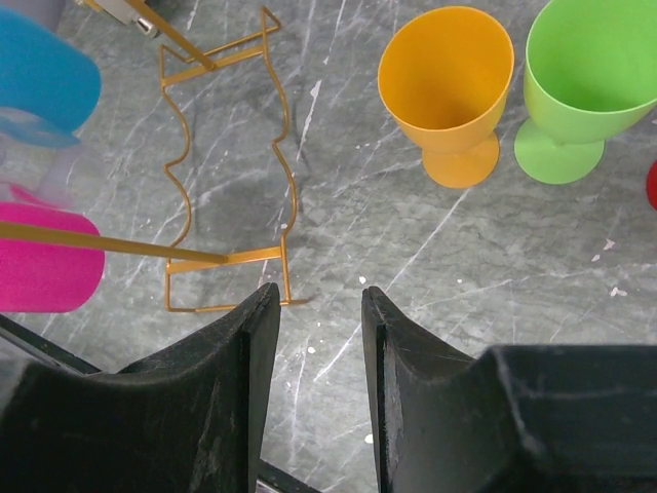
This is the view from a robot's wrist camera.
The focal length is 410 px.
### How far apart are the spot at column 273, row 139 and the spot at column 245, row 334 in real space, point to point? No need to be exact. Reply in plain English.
I get 0.42 m.

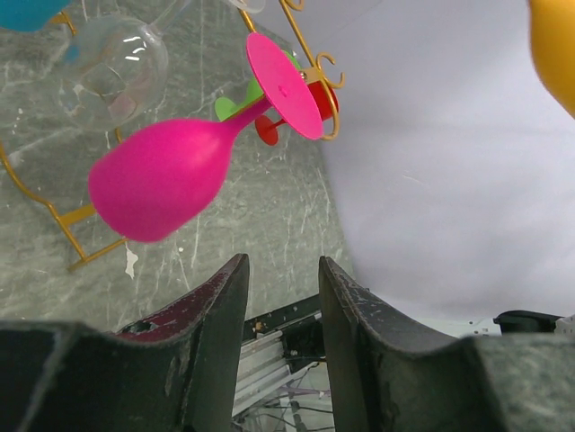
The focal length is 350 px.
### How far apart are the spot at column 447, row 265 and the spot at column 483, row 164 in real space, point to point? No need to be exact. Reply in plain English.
I get 0.24 m.

